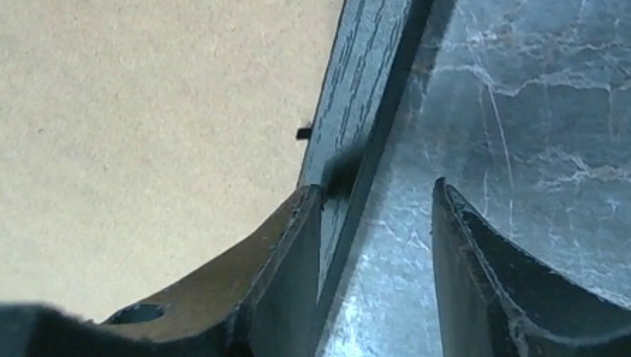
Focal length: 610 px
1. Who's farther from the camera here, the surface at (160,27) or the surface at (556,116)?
Looks like the surface at (160,27).
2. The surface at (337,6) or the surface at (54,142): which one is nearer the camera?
I'd say the surface at (337,6).
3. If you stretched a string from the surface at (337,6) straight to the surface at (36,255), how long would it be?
That's roughly 16.6 centimeters.
